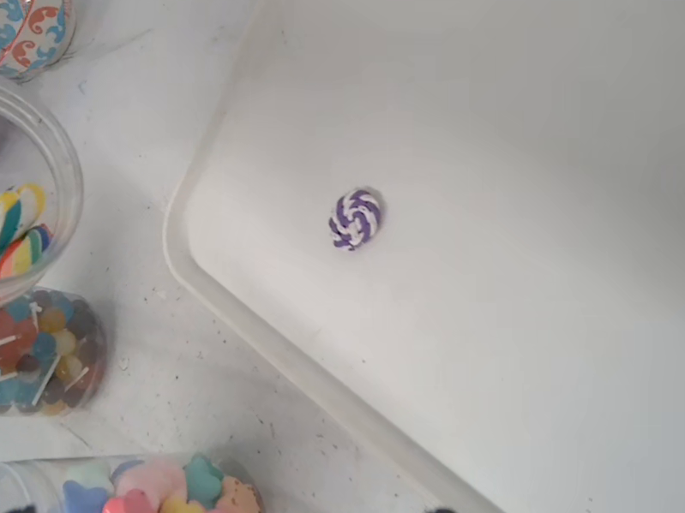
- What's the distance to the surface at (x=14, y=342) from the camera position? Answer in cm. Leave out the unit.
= 29.2
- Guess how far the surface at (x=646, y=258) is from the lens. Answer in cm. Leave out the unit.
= 21.2
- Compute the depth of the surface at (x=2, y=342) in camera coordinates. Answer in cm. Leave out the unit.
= 28.6
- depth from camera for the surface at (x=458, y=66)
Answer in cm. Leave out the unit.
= 25.7
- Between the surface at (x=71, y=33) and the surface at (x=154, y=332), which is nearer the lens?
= surface at (x=154, y=332)
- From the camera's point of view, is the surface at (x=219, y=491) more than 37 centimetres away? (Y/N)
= N
